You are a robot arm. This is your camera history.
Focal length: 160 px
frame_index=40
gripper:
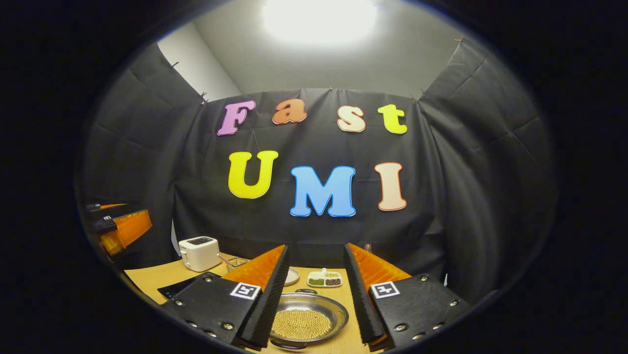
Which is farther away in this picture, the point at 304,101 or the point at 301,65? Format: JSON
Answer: {"result": "point at 301,65"}
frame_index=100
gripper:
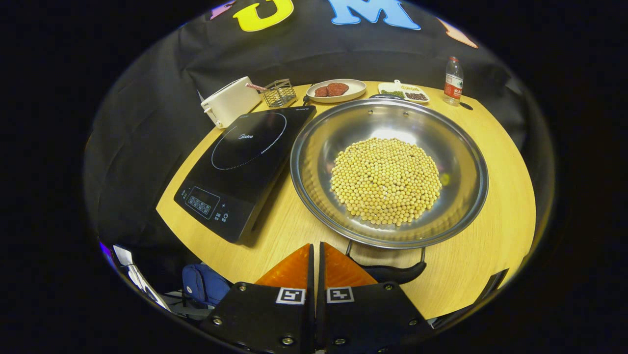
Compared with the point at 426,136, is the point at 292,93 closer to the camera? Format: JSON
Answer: {"result": false}
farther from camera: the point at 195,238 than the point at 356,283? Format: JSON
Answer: {"result": true}
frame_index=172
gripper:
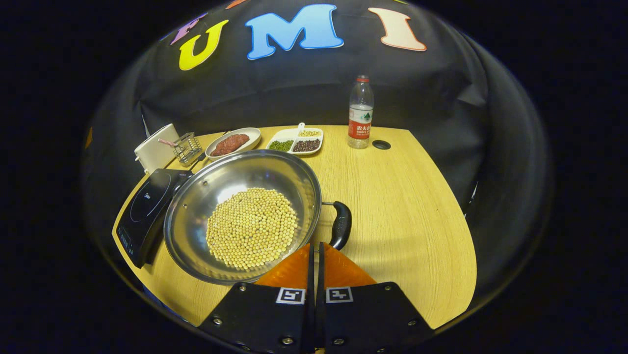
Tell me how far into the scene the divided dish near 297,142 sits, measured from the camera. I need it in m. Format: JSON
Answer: {"result_m": 0.454}
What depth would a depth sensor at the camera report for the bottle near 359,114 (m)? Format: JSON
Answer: {"result_m": 0.355}
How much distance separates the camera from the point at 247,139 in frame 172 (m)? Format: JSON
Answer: {"result_m": 0.508}
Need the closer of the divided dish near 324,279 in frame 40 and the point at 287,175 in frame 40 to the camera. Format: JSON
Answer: {"result": "divided dish near 324,279 in frame 40"}
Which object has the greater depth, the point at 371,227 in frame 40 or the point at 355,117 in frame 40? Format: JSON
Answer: {"result": "point at 355,117 in frame 40"}
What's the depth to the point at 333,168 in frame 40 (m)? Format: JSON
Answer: {"result_m": 0.885}
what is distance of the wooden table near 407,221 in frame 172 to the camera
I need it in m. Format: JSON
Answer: {"result_m": 0.233}
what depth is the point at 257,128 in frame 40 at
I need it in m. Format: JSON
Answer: {"result_m": 0.971}
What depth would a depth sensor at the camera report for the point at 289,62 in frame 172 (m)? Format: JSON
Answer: {"result_m": 0.401}
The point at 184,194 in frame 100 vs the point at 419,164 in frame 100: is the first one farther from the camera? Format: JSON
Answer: {"result": true}
